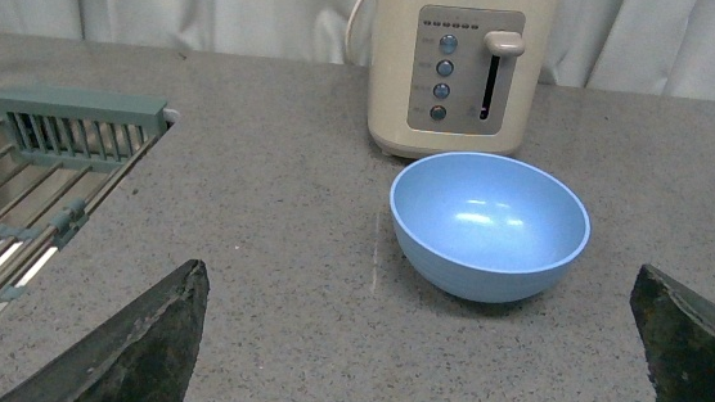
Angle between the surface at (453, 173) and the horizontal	74 degrees
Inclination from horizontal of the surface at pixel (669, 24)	84 degrees
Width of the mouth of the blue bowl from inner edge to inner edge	0.136 m
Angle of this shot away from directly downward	55 degrees
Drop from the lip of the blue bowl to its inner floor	0.052 m
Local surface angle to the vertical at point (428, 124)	3 degrees
